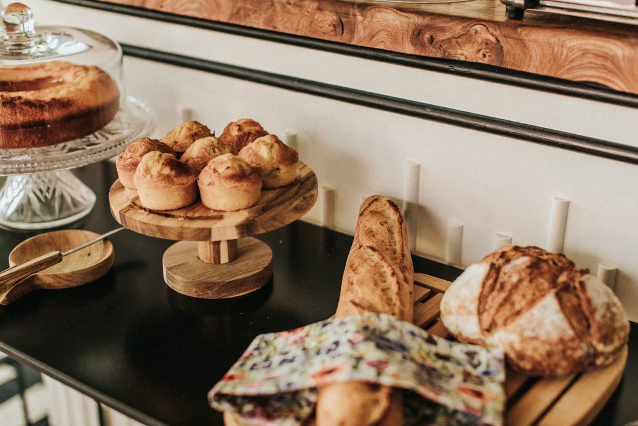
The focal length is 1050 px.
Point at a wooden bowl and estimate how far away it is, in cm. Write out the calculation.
Position in the image: (69, 264)
Opposite edges: (9, 261), (113, 256)
Size in pixels = √((113 − 9)² + (261 − 256)²) = 104 px
Actual size ≈ 15.1 cm
Depth = focal length × actual size ÷ size in pixels = 1050 × 15.1 ÷ 104 = 152.5 cm
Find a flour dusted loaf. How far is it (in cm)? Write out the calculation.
Position in the image: (536, 311)
Opposite edges: (448, 288), (627, 337)
Size in pixels = √((627 − 448)² + (337 − 288)²) = 186 px
Actual size ≈ 21.4 cm
Depth = focal length × actual size ÷ size in pixels = 1050 × 21.4 ÷ 186 = 120.8 cm
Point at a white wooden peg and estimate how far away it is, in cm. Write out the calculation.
Position in the image: (557, 224)
Opposite edges: (554, 252), (560, 197)
Size in pixels = √((560 − 554)² + (252 − 197)²) = 55 px
Actual size ≈ 7.5 cm
Depth = focal length × actual size ÷ size in pixels = 1050 × 7.5 ÷ 55 = 143.2 cm
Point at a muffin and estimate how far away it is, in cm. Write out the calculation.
Position in the image: (229, 184)
Opposite edges: (197, 181), (261, 186)
Size in pixels = √((261 − 197)² + (186 − 181)²) = 64 px
Actual size ≈ 8.2 cm
Depth = focal length × actual size ÷ size in pixels = 1050 × 8.2 ÷ 64 = 134.5 cm
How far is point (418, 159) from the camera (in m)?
1.542
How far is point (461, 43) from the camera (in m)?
1.394
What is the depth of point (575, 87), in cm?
133.7
